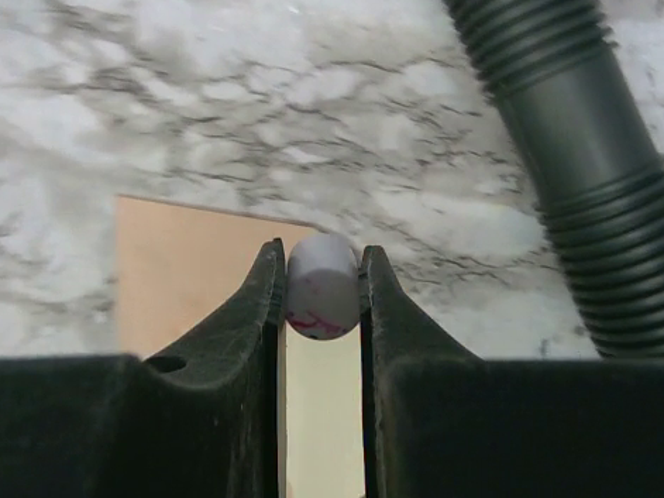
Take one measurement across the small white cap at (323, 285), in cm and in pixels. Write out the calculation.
True size ≈ 2.9 cm
Edge pixels: (323, 233), (323, 339)
Size in the image = 339 - 233 = 106 px
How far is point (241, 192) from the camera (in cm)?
26.7
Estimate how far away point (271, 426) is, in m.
0.080
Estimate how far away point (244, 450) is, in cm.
6.1
